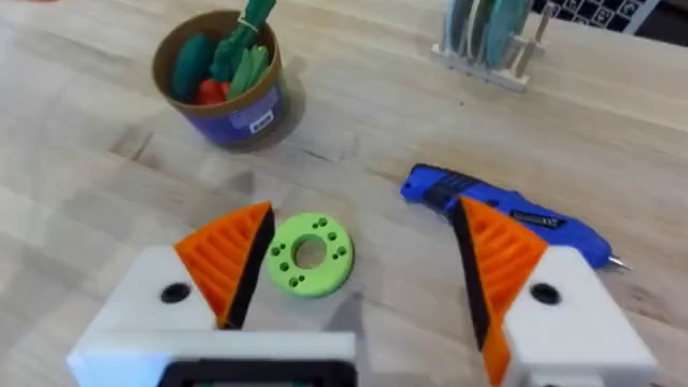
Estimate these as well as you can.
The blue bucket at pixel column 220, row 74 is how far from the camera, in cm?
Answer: 45.2 cm
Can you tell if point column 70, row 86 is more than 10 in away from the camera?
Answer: Yes
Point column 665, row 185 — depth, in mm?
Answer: 424 mm
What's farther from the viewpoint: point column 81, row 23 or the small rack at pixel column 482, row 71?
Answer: Point column 81, row 23
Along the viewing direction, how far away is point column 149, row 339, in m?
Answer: 0.124 m
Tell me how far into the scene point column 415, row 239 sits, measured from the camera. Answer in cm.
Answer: 42.1 cm
